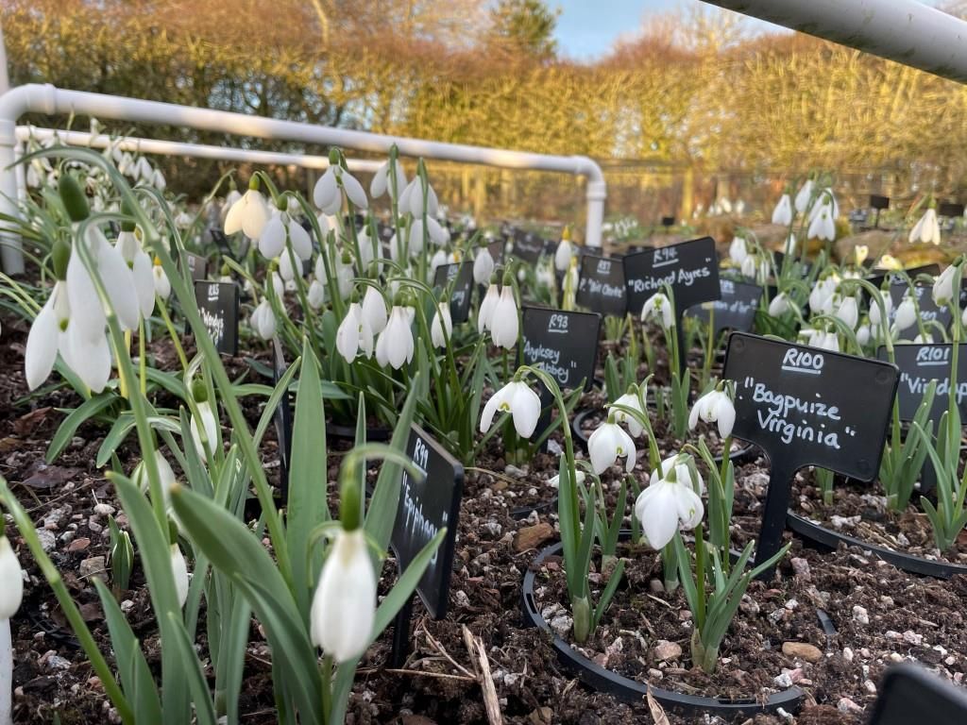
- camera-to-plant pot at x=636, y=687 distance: 0.581 m
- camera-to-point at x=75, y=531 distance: 0.735 m
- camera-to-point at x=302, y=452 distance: 0.523 m
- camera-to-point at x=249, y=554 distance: 0.434 m
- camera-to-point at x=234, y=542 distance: 0.424 m
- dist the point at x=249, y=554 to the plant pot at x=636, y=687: 0.266 m
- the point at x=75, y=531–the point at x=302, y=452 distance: 0.308 m
